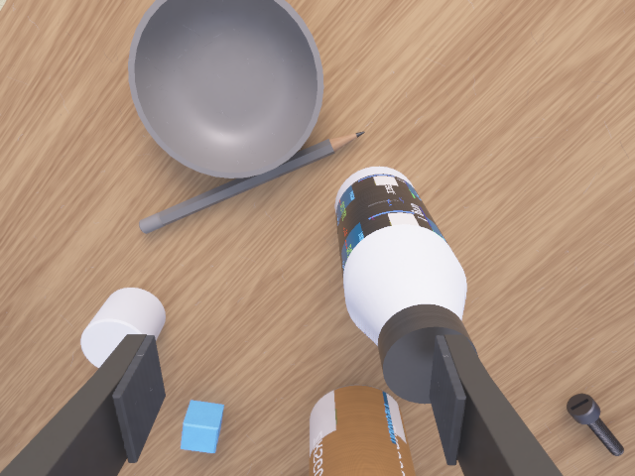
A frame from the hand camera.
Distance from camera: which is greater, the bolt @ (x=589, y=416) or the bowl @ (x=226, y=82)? the bolt
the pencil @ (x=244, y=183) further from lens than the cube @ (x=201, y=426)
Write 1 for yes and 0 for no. 0
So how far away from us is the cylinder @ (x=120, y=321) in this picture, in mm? 272mm
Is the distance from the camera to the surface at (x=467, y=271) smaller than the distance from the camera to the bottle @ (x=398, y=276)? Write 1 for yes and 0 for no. 0
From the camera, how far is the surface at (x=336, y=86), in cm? 25.7cm
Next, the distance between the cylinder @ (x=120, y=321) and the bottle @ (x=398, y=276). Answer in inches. 6.9in
